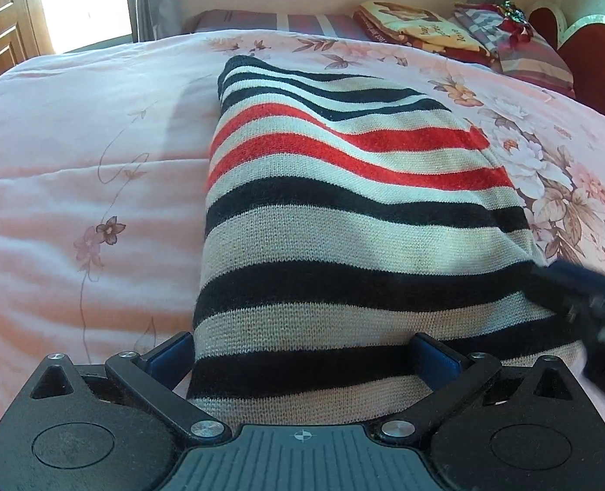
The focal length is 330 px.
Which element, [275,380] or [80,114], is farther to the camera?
[80,114]

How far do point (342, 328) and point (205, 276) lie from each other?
6.1 cm

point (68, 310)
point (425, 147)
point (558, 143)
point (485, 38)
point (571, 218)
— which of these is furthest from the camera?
point (485, 38)

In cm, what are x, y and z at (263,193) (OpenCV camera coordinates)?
(-1.7, -2.3, 14.3)

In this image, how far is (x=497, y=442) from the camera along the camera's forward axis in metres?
0.05

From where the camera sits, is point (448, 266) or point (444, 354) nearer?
point (444, 354)

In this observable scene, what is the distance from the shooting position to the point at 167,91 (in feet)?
0.98

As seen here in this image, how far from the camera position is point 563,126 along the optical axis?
374 mm

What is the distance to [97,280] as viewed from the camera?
17.2 centimetres

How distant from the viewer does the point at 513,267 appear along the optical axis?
0.15 metres

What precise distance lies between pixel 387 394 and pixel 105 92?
0.40 metres

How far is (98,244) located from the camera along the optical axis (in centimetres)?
18.7

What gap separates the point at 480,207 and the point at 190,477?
0.620ft

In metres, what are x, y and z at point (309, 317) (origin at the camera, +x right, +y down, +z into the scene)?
(0.003, 0.026, 0.116)

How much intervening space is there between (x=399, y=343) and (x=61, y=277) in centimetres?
20.4

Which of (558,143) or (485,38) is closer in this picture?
(558,143)

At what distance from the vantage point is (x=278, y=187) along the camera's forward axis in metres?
0.14

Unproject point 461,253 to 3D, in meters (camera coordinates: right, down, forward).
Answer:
(0.080, 0.004, 0.150)

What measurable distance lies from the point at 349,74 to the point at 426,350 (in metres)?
0.25

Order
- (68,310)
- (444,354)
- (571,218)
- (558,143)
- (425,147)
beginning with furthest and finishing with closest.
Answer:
(558,143) → (571,218) → (425,147) → (68,310) → (444,354)

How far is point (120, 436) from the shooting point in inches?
1.99

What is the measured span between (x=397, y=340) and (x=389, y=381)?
0.02 meters

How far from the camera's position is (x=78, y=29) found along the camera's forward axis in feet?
6.31
